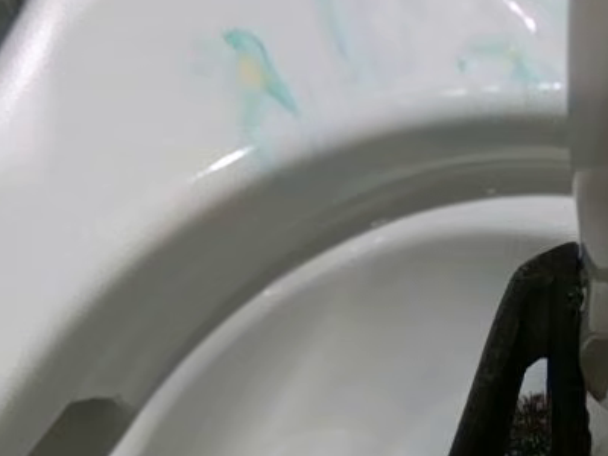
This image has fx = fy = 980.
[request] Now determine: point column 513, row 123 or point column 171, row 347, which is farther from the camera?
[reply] point column 171, row 347
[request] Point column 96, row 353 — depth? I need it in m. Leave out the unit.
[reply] 0.279
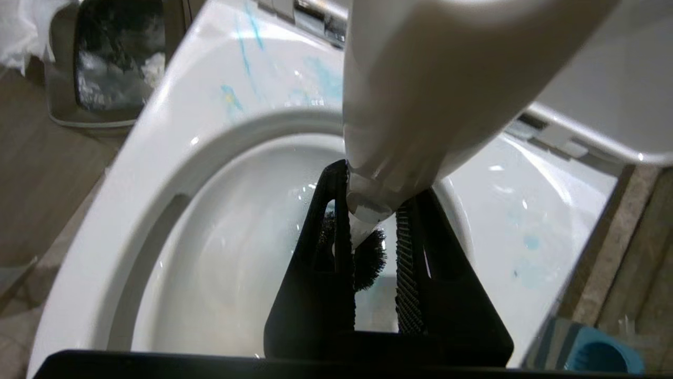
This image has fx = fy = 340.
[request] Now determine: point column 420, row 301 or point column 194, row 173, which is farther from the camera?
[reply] point column 194, row 173
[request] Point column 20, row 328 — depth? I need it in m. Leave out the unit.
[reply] 0.659
